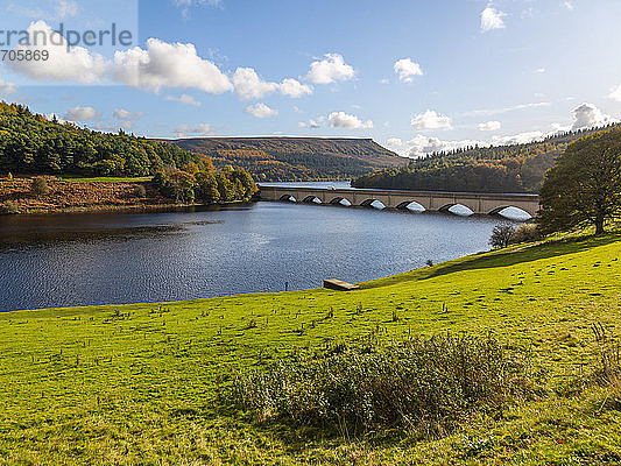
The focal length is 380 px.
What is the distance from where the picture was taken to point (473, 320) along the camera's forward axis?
1654 centimetres

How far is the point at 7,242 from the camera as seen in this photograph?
61955 mm

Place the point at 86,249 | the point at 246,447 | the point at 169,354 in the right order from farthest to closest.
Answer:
1. the point at 86,249
2. the point at 169,354
3. the point at 246,447

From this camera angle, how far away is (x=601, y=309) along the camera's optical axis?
15.7 metres

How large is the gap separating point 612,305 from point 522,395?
1017cm

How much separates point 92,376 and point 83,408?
2.70 metres

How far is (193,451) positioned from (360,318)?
1168 cm

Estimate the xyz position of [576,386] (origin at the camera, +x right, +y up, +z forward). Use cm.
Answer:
(656, -379, 925)

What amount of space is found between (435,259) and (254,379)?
1800 inches

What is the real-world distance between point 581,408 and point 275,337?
11376 mm

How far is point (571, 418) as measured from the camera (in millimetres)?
7425

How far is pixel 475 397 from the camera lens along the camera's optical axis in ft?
30.6

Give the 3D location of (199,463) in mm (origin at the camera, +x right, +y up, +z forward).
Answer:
(-2409, -5017, 8187)

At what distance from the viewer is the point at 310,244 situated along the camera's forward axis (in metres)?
65.4

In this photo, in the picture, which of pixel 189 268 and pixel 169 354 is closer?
pixel 169 354

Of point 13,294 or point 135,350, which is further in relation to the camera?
point 13,294

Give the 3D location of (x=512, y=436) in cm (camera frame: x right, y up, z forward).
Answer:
(396, -400, 736)

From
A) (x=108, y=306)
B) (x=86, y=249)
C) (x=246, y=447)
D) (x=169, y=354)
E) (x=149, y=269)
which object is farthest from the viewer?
(x=86, y=249)

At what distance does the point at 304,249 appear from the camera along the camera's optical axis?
59.9 m

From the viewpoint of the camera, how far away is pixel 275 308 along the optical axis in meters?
24.7

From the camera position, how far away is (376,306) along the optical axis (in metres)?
21.8

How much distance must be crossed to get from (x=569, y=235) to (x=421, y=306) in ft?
119
